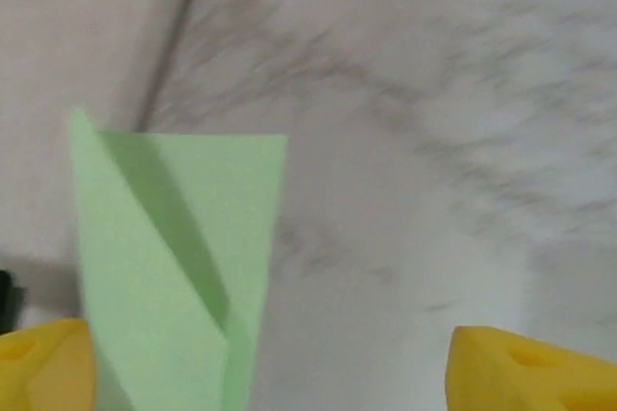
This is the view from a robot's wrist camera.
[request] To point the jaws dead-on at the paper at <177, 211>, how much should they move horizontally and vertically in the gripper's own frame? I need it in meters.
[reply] left by 0.030 m, down by 0.037 m
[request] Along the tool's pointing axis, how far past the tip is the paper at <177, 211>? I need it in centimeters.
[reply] 9.5 cm
